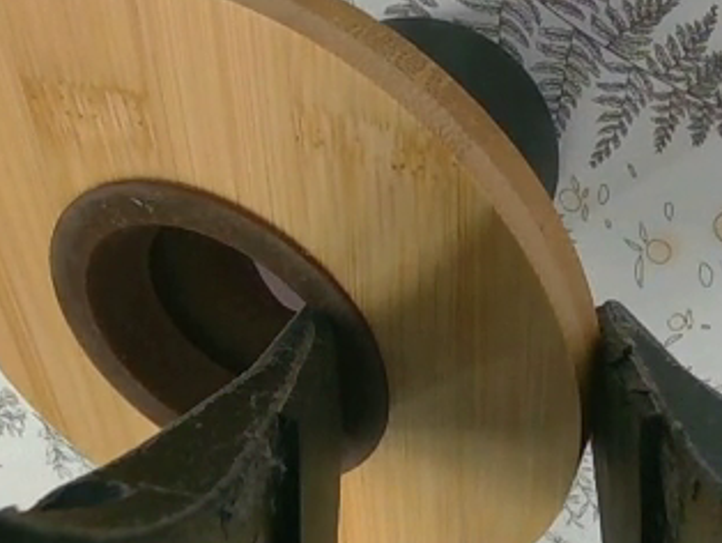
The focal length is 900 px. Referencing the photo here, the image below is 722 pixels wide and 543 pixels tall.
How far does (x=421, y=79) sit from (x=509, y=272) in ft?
0.087

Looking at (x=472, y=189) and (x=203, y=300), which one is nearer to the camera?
(x=472, y=189)

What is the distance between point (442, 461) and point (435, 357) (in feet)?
0.071

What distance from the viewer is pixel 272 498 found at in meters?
0.078

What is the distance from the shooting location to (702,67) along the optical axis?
261mm

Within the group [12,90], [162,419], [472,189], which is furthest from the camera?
[162,419]

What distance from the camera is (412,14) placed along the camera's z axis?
0.278 meters

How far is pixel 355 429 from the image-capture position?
0.400 ft

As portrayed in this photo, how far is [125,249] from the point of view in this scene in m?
0.153

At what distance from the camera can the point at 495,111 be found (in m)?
0.252

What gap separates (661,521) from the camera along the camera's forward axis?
81 millimetres

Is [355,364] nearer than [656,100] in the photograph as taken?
Yes

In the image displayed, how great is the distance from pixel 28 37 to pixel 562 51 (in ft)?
0.603

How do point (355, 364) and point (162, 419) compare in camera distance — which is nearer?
point (355, 364)

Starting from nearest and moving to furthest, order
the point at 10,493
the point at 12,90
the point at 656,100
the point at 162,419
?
1. the point at 12,90
2. the point at 162,419
3. the point at 656,100
4. the point at 10,493

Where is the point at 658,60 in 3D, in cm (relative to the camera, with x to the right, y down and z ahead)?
(9.1, -6.4, 26.4)

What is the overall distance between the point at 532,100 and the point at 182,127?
16.8 centimetres

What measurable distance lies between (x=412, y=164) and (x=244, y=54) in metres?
0.024

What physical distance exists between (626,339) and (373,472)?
0.167ft

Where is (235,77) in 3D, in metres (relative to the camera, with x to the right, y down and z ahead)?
(-0.015, -0.024, 0.113)

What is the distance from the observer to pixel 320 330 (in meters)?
0.129

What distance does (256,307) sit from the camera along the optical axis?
0.172 m

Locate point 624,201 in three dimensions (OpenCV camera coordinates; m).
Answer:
(0.085, -0.023, 0.284)
